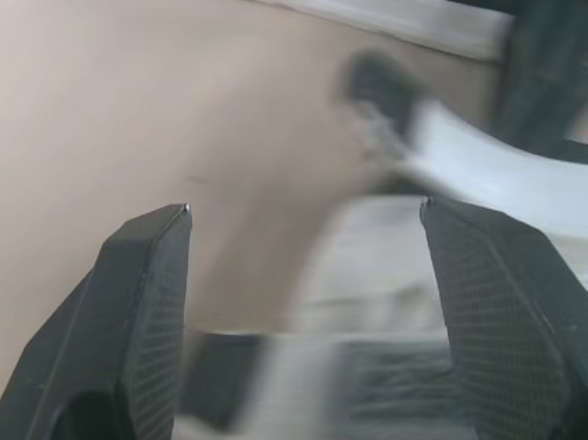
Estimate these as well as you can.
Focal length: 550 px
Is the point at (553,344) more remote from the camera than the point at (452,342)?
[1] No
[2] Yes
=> 1
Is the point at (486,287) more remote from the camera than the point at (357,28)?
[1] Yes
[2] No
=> 2
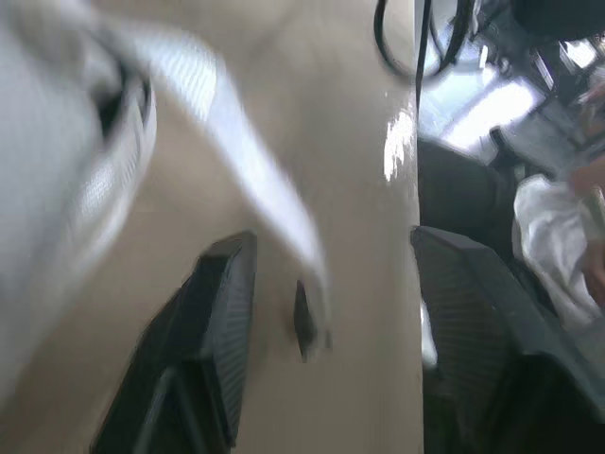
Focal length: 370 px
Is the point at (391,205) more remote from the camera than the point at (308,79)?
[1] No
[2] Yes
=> 1
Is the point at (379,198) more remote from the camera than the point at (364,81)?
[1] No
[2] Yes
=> 1
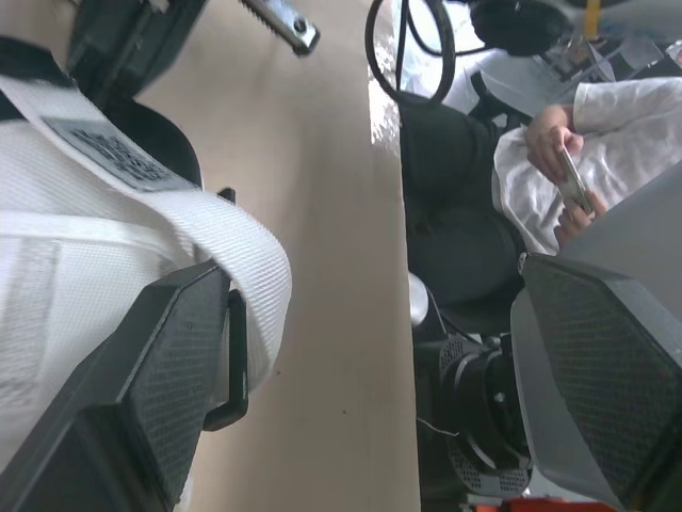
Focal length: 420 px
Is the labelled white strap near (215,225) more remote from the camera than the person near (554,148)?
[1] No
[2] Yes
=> 1
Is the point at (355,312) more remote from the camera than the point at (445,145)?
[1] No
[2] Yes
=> 1
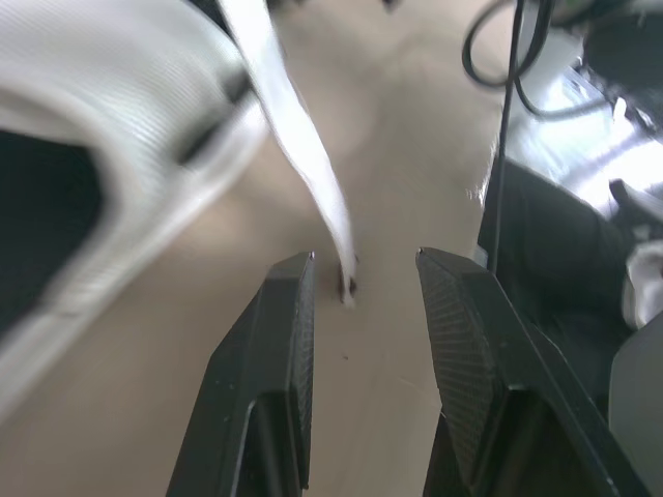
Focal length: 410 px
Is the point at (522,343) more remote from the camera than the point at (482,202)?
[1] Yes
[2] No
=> 2
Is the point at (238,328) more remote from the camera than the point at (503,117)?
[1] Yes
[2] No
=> 2
